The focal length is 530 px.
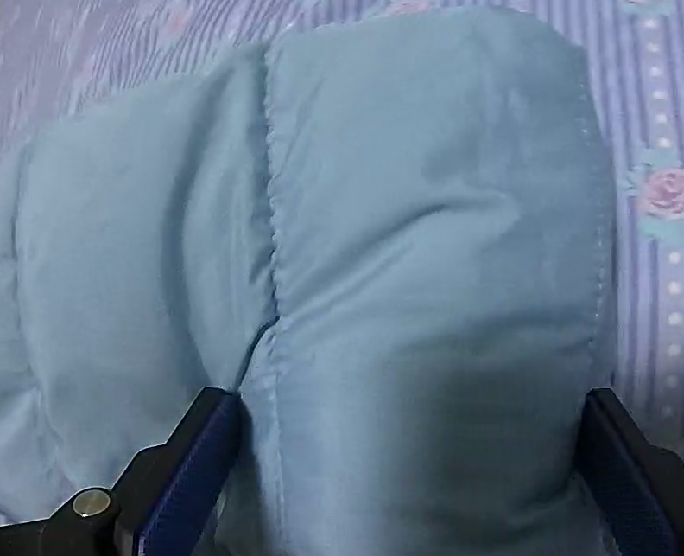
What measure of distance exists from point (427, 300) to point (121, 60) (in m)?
0.309

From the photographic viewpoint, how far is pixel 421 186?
0.110 meters

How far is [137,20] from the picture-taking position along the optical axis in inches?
12.84

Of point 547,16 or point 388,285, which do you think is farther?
point 547,16

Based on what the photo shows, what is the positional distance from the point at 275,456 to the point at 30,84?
1.540 ft

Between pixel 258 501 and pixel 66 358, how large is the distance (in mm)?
64

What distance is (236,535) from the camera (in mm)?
112

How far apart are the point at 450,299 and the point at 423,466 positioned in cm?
3.3

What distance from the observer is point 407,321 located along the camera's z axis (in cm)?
10.3

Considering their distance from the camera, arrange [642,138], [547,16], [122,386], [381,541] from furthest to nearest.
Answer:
[547,16]
[642,138]
[122,386]
[381,541]

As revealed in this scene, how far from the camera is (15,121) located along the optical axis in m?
0.410

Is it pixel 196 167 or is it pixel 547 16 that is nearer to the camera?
pixel 196 167

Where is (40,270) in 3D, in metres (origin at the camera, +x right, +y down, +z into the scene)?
(-0.086, -0.001, 0.134)

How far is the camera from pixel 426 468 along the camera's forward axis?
0.315 ft

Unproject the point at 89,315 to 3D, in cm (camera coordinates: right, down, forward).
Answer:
(-6.6, 1.0, 12.7)

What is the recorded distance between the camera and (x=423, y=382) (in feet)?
0.326

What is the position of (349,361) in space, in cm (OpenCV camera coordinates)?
(0.1, 1.6, 10.4)

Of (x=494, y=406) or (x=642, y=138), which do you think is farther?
(x=642, y=138)

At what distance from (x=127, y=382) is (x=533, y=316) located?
0.096 m

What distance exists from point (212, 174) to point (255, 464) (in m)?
0.069

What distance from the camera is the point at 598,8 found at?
16.3 centimetres

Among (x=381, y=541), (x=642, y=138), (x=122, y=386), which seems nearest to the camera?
(x=381, y=541)

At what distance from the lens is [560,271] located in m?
0.103
